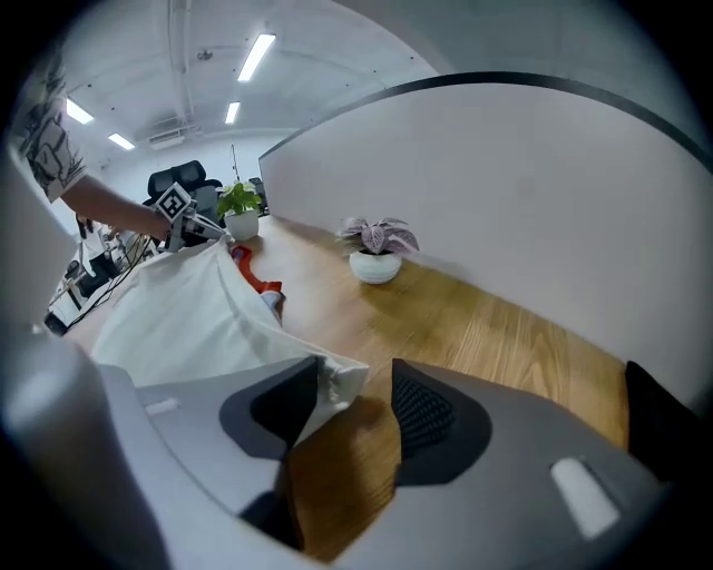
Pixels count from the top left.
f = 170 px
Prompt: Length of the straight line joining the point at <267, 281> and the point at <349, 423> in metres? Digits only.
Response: 0.201

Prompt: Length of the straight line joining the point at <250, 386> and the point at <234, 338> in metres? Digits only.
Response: 0.090

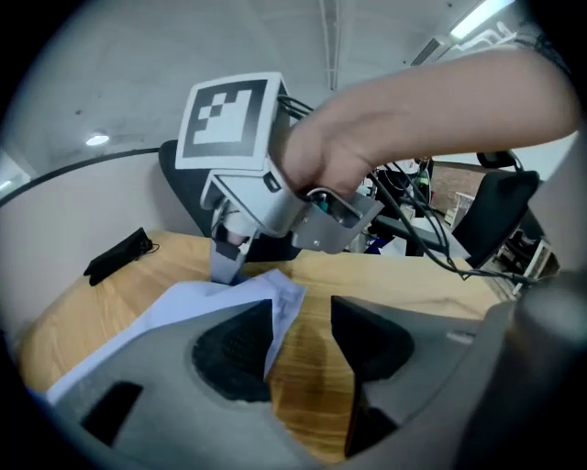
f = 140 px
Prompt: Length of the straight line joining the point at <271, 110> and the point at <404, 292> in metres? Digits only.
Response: 0.216

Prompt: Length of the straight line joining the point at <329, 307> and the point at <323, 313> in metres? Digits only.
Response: 0.009

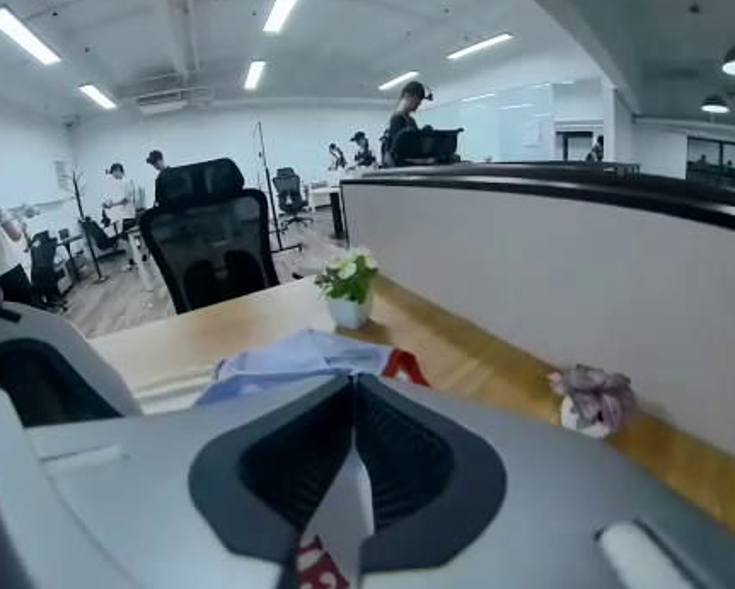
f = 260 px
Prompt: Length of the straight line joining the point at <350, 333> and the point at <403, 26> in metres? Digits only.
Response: 5.545

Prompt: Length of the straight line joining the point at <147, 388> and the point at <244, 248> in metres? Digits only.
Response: 0.780

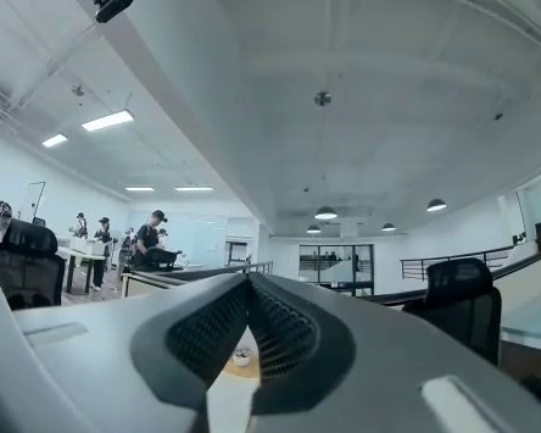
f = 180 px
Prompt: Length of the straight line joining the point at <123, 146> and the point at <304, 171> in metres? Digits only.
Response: 5.127

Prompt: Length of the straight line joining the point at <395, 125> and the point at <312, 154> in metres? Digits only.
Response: 1.902

